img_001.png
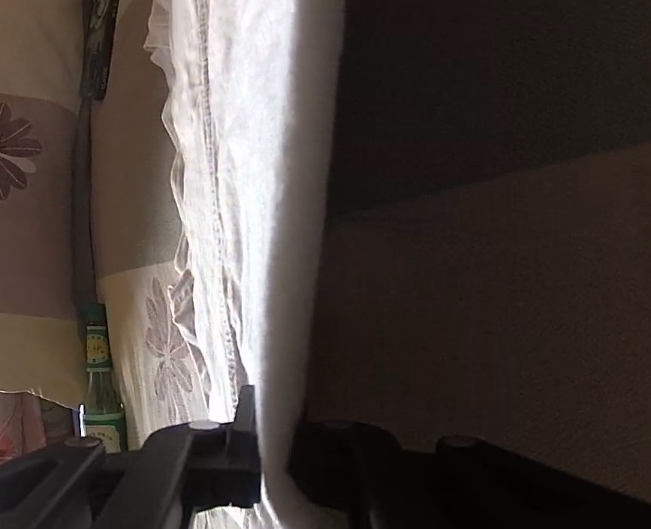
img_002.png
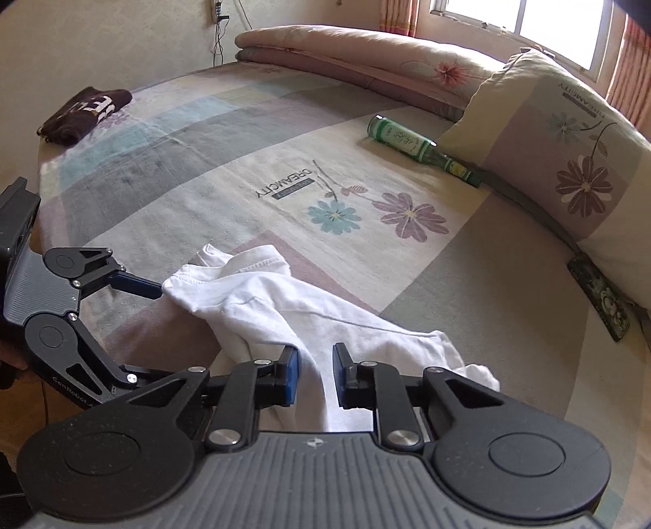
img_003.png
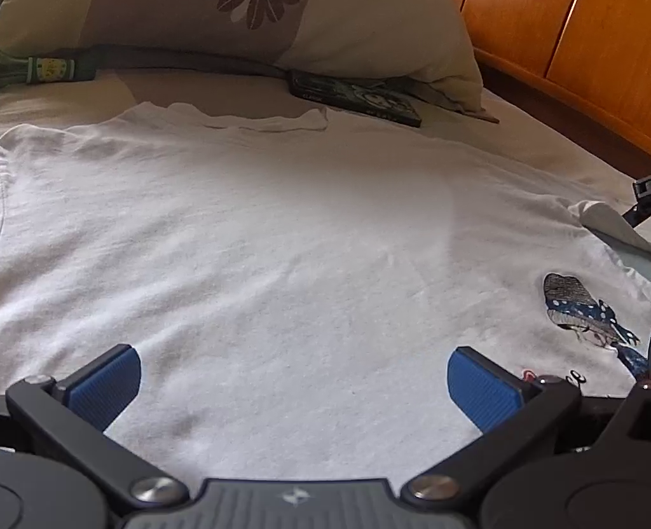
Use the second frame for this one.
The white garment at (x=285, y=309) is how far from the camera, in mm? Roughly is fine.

201mm

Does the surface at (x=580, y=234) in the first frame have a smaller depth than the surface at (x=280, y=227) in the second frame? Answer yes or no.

Yes

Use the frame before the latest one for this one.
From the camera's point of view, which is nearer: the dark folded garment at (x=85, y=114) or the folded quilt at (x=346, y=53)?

The dark folded garment

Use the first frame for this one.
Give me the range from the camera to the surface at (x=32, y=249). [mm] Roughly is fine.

541mm

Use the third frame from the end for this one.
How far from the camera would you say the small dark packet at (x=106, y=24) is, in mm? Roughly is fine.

499mm

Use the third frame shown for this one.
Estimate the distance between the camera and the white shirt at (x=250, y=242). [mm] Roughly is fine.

252mm

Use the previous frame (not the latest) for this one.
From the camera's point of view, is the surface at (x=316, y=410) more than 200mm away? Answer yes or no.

No

